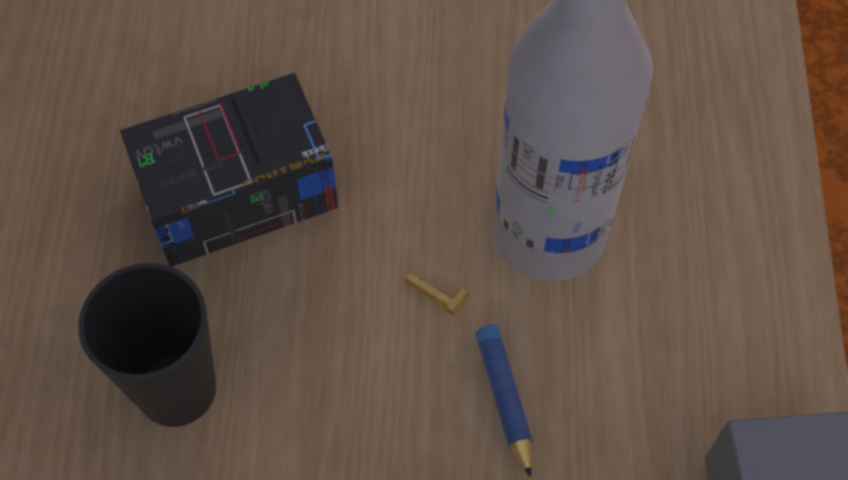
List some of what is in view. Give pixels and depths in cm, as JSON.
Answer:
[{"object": "box", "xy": [232, 168], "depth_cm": 76.9}, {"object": "hex key", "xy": [437, 294], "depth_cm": 79.3}]

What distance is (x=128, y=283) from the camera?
700mm

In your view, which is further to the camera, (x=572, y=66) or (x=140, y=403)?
(x=140, y=403)

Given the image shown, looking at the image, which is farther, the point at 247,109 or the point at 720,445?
the point at 247,109

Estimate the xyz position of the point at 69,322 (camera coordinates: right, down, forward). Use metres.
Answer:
(-0.226, 0.053, 0.792)

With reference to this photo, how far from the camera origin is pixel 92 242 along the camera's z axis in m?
0.819

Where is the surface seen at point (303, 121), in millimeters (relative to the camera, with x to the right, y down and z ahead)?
(-76, -75, 785)

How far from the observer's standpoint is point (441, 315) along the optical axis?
0.795m

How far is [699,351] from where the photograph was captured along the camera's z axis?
783 mm

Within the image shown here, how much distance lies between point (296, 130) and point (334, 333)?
131mm

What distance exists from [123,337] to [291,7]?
0.300 meters

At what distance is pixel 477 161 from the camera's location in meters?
0.848

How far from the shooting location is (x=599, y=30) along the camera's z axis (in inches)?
23.89

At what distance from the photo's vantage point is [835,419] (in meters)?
0.688

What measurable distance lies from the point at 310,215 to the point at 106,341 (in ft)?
0.566

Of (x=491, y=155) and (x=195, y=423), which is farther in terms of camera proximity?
(x=491, y=155)

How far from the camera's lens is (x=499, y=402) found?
29.70 inches

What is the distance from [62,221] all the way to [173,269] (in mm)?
171
